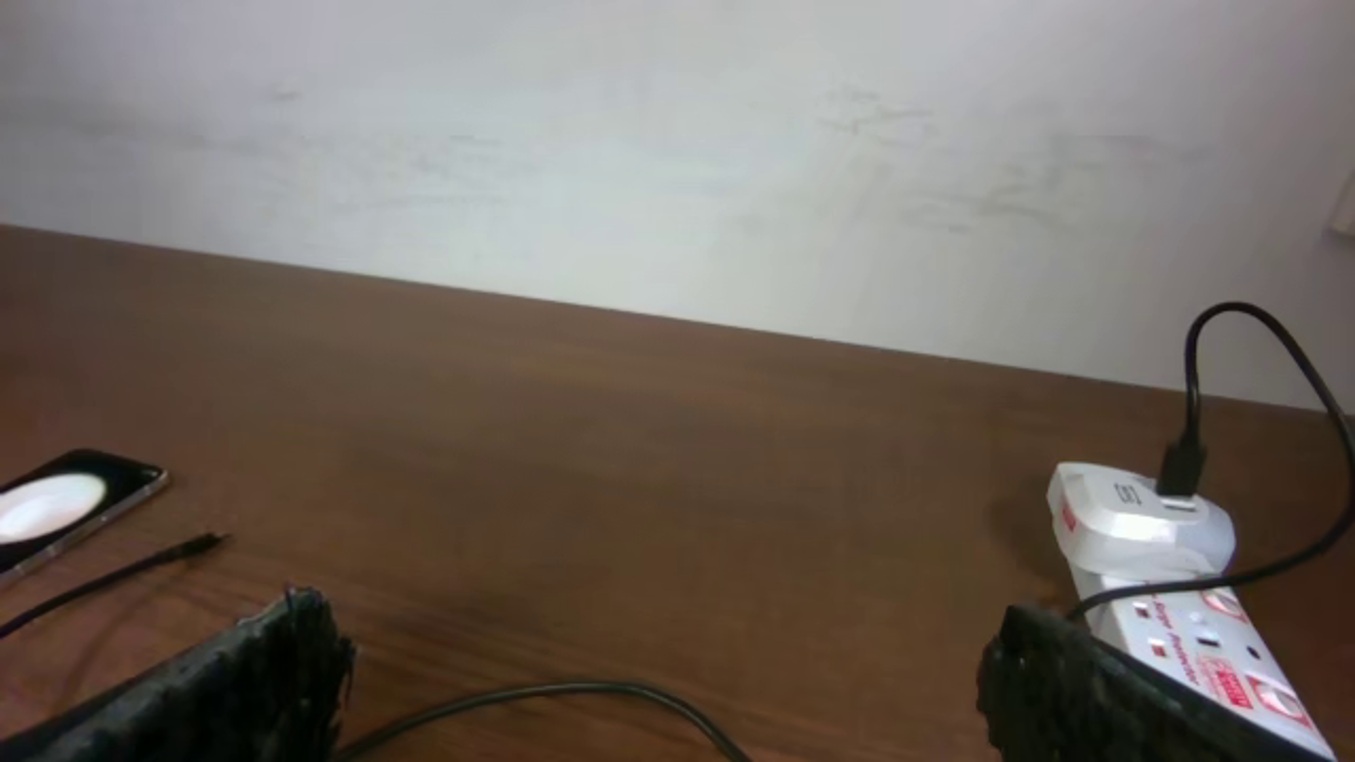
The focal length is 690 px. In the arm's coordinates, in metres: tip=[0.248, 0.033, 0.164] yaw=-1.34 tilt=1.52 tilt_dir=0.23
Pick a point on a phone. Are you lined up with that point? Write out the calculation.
Phone: at (77, 490)
Where the gripper would land if lowered vertically: below the image
Error right in the image ≈ -0.329 m
Error up in the image ≈ 0.242 m
Image right, in the arm's axes = (cos(yaw), sin(yaw)) = (cos(-1.34), sin(-1.34)) = (0.229, -0.973)
Image up, in the arm's axes = (-sin(yaw), cos(yaw)) = (0.973, 0.229)
Move = error right * image right + error up * image up = -0.329 * (0.229, -0.973) + 0.242 * (0.973, 0.229) = (0.160, 0.376) m
Goal = tip + move = (0.248, 0.033) + (0.160, 0.376) = (0.408, 0.409) m
Distance to move = sqrt(0.160^2 + 0.376^2) = 0.409 m
Lined up (within 0.02 m)? 0.409 >= 0.02, so no
